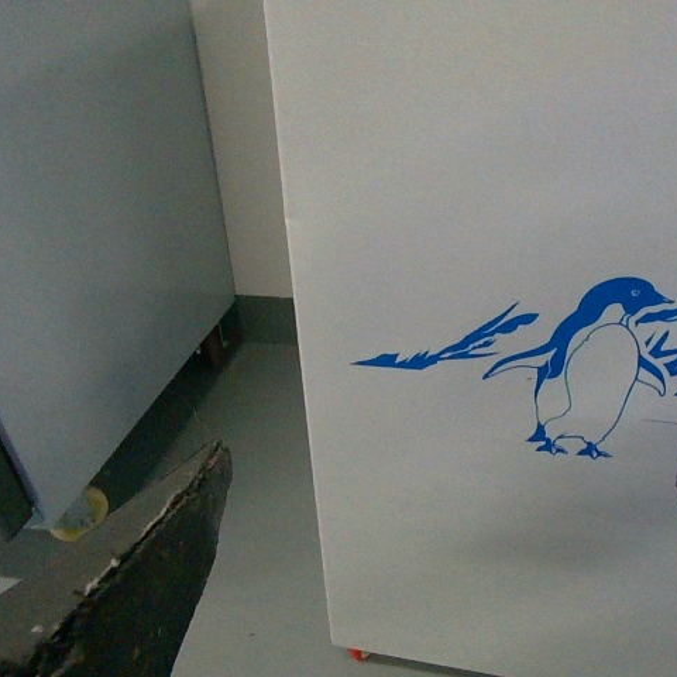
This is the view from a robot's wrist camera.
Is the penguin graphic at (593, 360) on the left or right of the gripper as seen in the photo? Right
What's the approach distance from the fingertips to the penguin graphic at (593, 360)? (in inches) 8 inches
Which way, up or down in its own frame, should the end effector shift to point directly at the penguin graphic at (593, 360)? Down
